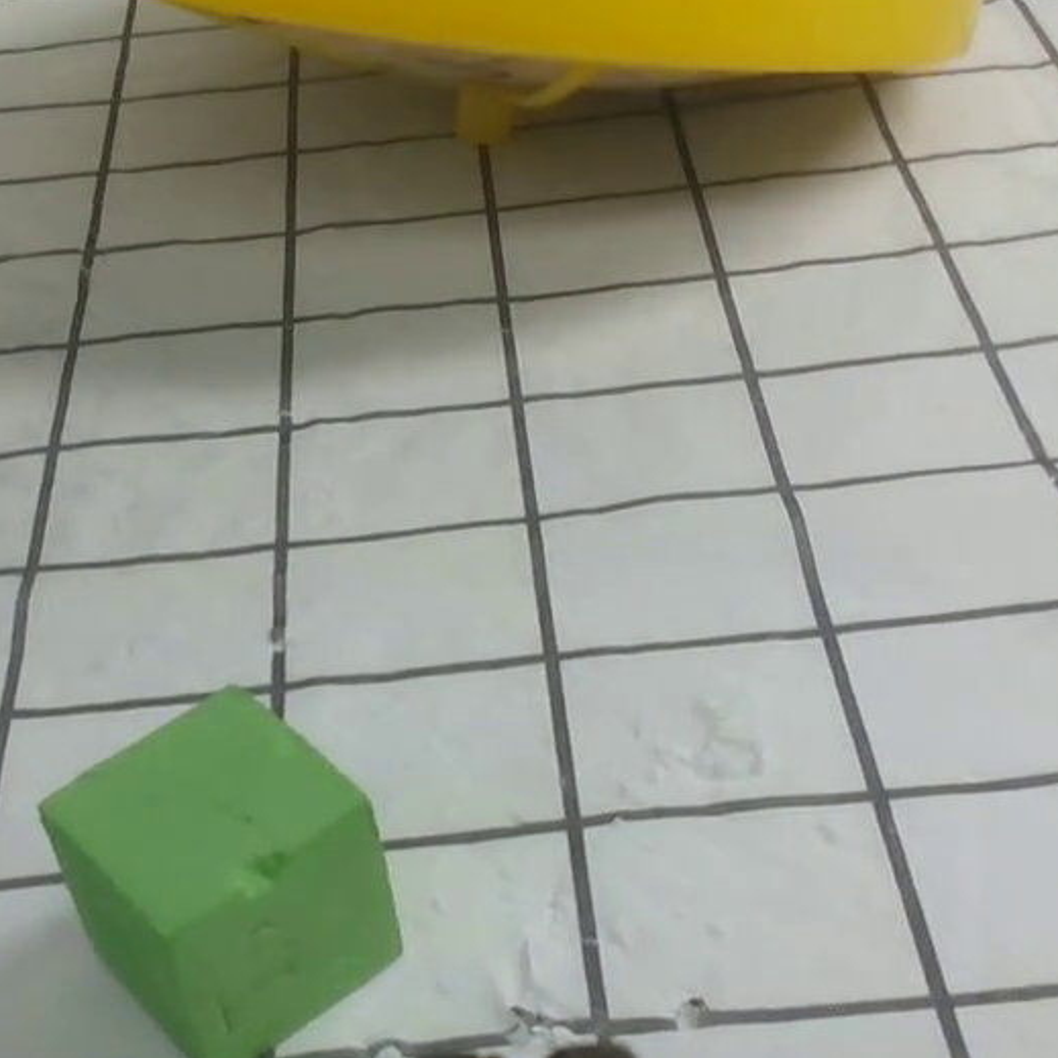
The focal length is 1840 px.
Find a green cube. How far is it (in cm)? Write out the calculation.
Location: (217, 847)
Edge pixels: (139, 743), (325, 1008)
Apparent span = √((325 - 139)² + (1008 - 743)²) = 324 px
True span ≈ 4.7 cm
Depth = focal length × true span / apparent span = 1840 × 4.7 / 324 = 26.7 cm
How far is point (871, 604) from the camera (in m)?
0.33
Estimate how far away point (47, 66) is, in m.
0.53
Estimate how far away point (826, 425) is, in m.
0.37
